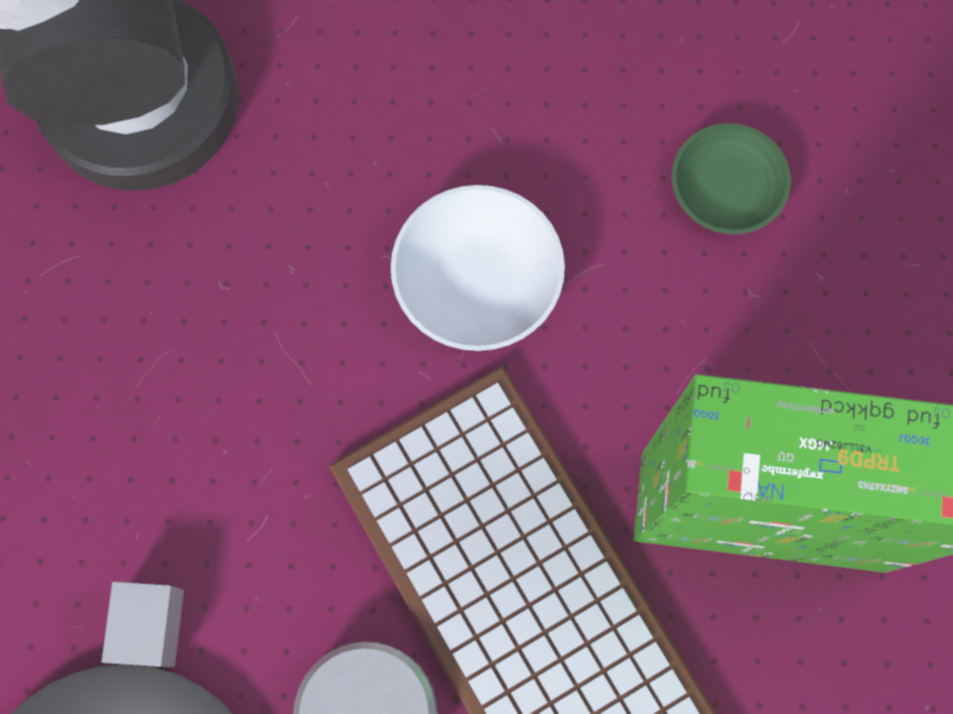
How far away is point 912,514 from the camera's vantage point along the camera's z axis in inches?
23.83

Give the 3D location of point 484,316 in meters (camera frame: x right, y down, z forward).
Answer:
(0.006, -0.027, 0.859)

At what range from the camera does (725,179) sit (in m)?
0.881

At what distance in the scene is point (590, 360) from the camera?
856 mm

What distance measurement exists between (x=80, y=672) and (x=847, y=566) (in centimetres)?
48.2

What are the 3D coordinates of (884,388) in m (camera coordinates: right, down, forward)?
(0.268, 0.021, 0.849)

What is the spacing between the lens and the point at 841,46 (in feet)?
2.983

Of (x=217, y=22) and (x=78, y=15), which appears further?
(x=217, y=22)

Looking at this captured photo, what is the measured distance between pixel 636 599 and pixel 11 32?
0.496 meters

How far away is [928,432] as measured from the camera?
61.5 centimetres

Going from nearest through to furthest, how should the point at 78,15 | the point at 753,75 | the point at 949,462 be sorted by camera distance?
the point at 949,462 < the point at 78,15 < the point at 753,75

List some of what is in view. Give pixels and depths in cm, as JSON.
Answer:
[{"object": "box", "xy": [800, 475], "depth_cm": 61.0}, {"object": "keyboard", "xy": [510, 564], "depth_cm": 80.7}]

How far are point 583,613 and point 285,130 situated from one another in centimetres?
38.6

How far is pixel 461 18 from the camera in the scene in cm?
91.7

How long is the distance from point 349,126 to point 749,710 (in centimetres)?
46.9

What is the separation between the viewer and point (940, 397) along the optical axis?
0.847 m

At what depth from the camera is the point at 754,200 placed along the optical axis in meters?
0.877

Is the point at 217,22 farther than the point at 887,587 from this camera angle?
Yes
